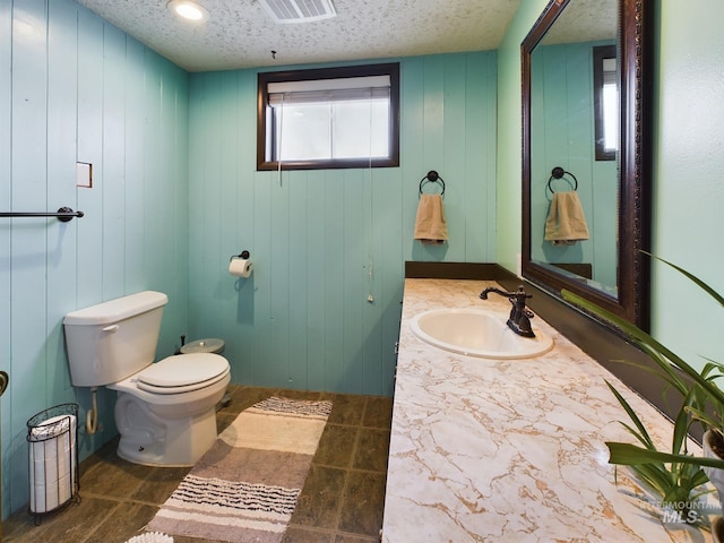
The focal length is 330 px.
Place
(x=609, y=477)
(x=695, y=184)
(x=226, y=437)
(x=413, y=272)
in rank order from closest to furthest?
1. (x=609, y=477)
2. (x=695, y=184)
3. (x=226, y=437)
4. (x=413, y=272)

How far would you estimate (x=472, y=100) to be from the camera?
6.72 ft

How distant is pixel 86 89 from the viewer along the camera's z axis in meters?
1.61

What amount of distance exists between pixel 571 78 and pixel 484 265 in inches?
46.2

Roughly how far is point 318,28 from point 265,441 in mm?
2262

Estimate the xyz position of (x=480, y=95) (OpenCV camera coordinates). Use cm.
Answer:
(73, -109, 204)

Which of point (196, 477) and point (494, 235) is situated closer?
point (196, 477)

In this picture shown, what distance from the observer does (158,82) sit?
2.06 meters

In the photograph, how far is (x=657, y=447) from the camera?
0.55m

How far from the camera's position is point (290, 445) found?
5.76 feet

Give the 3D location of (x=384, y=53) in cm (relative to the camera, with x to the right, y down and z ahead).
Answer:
(14, -136, 205)

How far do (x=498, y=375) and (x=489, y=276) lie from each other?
52.7 inches

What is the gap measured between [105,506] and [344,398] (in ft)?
4.18

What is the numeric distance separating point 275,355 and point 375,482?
112cm

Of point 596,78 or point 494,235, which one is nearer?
point 596,78

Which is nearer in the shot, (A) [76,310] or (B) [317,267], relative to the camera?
(A) [76,310]

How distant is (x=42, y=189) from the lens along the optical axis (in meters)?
1.42

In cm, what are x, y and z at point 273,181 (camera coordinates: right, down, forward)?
(-60, -61, 224)

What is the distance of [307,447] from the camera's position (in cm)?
174

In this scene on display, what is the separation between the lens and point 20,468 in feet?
4.43

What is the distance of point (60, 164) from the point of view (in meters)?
1.49

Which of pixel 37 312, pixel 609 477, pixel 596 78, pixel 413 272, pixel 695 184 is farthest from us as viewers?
pixel 413 272

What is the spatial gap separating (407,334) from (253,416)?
4.50 feet
